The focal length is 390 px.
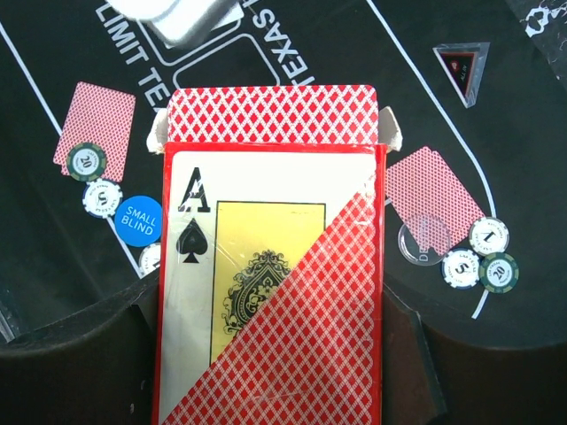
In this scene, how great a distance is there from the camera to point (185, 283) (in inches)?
4.25

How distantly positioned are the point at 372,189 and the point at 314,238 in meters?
0.02

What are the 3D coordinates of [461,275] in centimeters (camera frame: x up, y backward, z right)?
(-6.2, -37.8, 17.4)

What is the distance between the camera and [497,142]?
0.39 m

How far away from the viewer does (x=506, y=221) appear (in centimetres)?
38.4

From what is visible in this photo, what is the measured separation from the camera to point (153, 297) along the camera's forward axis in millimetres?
105

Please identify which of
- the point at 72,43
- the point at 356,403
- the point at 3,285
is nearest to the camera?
the point at 356,403

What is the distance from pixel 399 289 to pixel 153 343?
0.07 metres

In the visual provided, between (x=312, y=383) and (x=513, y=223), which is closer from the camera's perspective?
(x=312, y=383)

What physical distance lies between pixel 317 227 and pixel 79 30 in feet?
1.35

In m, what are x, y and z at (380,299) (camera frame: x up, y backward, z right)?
(-0.024, -0.106, 0.027)

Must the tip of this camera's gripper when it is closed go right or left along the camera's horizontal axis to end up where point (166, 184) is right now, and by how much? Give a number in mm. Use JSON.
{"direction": "left", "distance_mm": 29}

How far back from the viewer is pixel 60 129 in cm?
38.4

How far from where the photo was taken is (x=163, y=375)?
10.6 centimetres

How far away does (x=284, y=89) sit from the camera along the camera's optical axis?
115mm

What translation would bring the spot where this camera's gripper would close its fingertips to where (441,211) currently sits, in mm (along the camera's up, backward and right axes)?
(22, -235, 162)

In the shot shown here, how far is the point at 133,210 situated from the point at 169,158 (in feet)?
0.94

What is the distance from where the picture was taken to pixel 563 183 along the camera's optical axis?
0.39m

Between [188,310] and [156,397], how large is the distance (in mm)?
25

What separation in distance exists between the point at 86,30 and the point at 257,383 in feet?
1.39

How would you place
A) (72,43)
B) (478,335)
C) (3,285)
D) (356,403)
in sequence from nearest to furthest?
(478,335) → (356,403) → (3,285) → (72,43)

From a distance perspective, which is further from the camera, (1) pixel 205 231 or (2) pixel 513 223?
(2) pixel 513 223

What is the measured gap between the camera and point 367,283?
0.11 meters

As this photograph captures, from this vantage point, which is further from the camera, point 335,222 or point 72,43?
point 72,43

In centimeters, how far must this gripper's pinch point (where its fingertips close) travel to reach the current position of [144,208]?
26.2

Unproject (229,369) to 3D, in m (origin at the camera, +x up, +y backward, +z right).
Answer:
(-0.043, -0.105, -0.015)

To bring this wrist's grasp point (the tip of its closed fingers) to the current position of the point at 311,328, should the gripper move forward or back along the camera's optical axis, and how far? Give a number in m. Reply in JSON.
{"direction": "back", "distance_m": 0.044}
